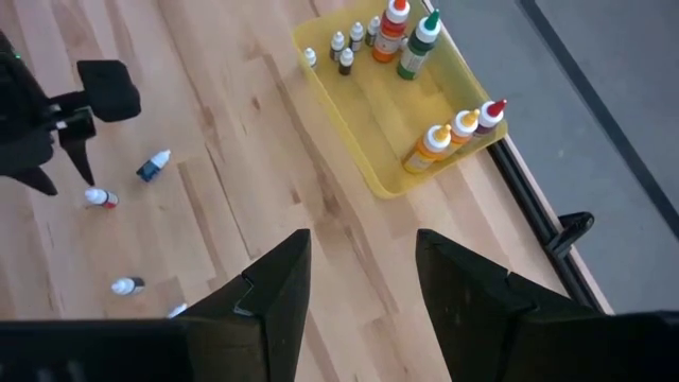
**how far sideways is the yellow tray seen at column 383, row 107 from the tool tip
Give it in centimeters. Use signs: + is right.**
5.6

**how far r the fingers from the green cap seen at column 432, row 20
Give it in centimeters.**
38.9

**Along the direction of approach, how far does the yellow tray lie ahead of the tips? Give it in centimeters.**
41.1

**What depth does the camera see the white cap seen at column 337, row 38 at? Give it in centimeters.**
47.1

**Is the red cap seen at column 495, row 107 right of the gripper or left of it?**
right

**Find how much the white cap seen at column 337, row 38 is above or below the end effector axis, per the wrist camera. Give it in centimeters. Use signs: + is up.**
8.1

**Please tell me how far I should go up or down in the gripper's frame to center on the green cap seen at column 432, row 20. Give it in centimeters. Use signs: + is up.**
9.9

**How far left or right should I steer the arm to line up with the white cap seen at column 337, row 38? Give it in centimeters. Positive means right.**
-1.0

